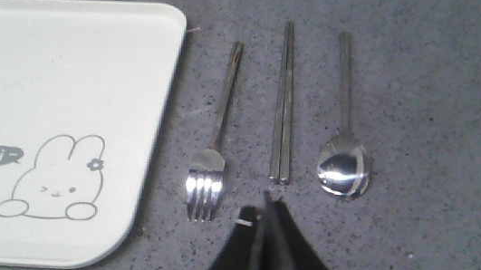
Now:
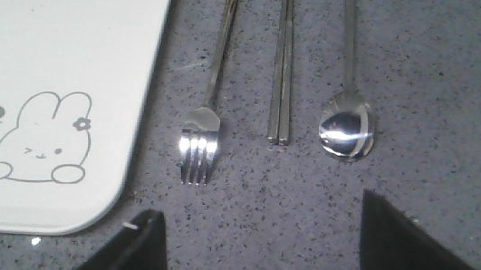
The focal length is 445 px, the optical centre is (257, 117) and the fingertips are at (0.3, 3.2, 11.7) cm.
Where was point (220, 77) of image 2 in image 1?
[225, 121]
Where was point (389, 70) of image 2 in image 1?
[382, 115]
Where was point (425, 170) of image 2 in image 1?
[418, 209]
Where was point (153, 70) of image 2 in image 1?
[163, 115]
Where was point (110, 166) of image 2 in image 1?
[120, 204]
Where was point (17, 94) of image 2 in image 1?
[35, 137]
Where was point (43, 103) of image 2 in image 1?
[59, 146]
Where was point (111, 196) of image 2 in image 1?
[121, 232]
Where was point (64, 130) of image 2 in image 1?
[79, 171]
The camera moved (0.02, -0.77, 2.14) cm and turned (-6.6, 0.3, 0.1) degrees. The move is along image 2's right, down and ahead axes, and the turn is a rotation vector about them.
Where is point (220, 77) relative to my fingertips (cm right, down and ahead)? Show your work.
Same point in image 1: (225, 121)
Lens distortion: small
Without the rotation = (225, 121) rotated by (6.6, -0.3, -0.1) degrees = (222, 70)
Parallax in y = 70 - 77 = -7 px, too small to triangulate
Depth by eye: about 32.6 cm
Right of the camera = (x - centre x) * depth / focal length = (220 - 257) * 32.6 / 445 = -2.7 cm
Down from the camera = (y - centre y) * depth / focal length = (77 - 117) * 32.6 / 445 = -2.9 cm
Offset = (right, down, depth) - fingertips = (-2.7, -2.9, 32.6) - (0.3, 3.2, 11.7) = (-3.0, -6.1, 20.9) cm
Would closing now pinch that exact spot? no
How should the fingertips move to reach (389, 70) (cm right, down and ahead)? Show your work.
Same point in image 1: (382, 115)
Lens distortion: small
Without the rotation = (382, 115) rotated by (6.6, -0.3, -0.1) degrees = (380, 63)
Parallax in x = 380 - 389 = -9 px, too small to triangulate
Depth by eye: about 32.8 cm
Right of the camera = (x - centre x) * depth / focal length = (389 - 257) * 32.8 / 445 = 9.7 cm
Down from the camera = (y - centre y) * depth / focal length = (70 - 117) * 32.8 / 445 = -3.5 cm
Offset = (right, down, depth) - fingertips = (9.7, -3.5, 32.8) - (0.3, 3.2, 11.7) = (9.4, -6.7, 21.1) cm
Would closing now pinch that exact spot? no
